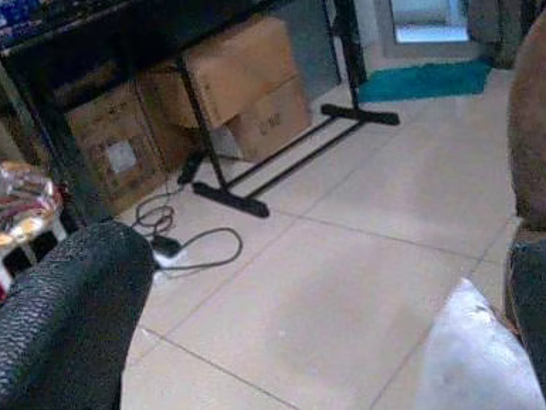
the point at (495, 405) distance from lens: 625 mm.
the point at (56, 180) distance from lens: 1574 mm.
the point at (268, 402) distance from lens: 1149 mm.
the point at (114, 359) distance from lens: 82 mm.
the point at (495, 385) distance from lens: 637 mm.
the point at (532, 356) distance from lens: 98 mm.
